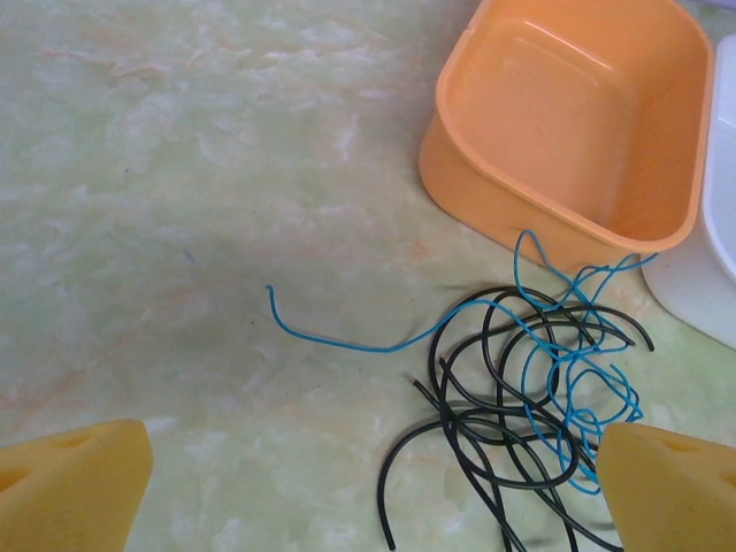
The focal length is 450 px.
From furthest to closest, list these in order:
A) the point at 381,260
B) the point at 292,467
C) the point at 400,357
the point at 381,260, the point at 400,357, the point at 292,467

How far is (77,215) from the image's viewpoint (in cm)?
23.5

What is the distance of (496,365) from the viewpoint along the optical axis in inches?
10.20

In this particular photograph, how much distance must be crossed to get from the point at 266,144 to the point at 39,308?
150 mm

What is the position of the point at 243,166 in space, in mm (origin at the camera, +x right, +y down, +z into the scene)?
(-75, -65, 270)

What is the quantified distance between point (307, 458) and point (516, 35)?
36.1 centimetres

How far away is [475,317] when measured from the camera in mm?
268

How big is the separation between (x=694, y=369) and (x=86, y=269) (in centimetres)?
36.5

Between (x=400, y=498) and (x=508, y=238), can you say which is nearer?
(x=400, y=498)

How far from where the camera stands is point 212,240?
247 millimetres

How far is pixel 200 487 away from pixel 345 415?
7.3 centimetres

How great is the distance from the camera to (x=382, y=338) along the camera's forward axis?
0.25m

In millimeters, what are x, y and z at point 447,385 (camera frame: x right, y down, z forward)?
(44, 60, 248)

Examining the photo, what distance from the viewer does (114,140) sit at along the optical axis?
0.26 metres

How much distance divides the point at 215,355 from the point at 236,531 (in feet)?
0.26

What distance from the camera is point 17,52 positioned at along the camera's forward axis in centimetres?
26.3

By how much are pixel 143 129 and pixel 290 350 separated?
15.8cm

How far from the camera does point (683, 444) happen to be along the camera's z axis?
0.08 m

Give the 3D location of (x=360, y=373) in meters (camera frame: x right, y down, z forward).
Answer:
(-0.004, 0.051, 0.239)

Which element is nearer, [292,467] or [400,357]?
[292,467]

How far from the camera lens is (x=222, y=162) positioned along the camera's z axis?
26.7 centimetres

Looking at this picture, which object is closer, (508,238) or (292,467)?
(292,467)

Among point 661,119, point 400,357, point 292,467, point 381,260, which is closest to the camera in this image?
point 292,467
